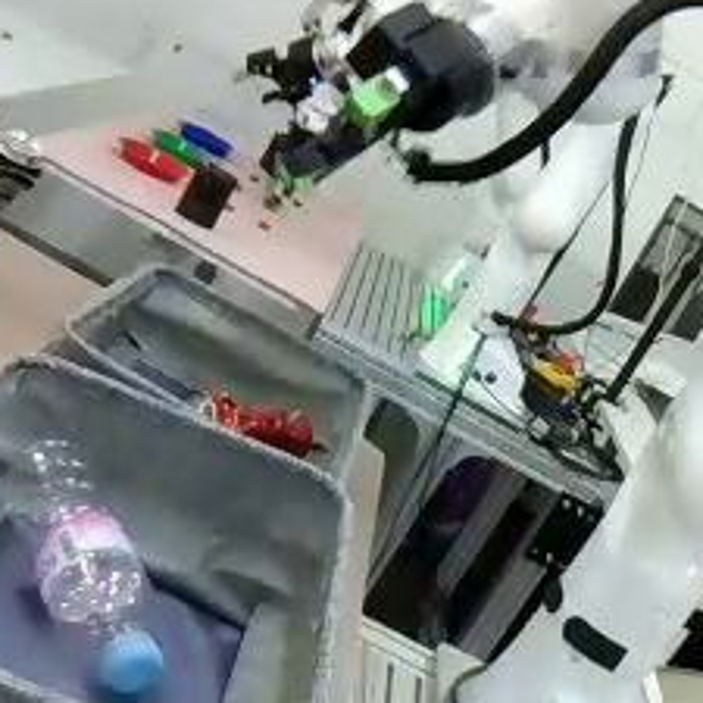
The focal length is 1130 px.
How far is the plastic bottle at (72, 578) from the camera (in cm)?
61.4
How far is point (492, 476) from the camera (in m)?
2.513
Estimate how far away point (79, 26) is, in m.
3.266
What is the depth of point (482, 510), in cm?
252.5
